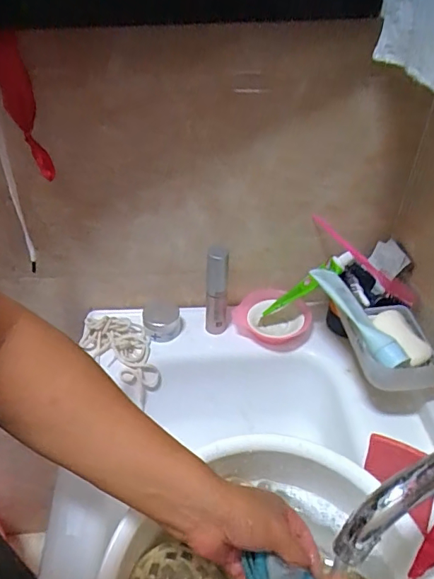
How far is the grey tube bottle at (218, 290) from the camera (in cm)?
70.5
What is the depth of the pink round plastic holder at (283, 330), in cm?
75.1
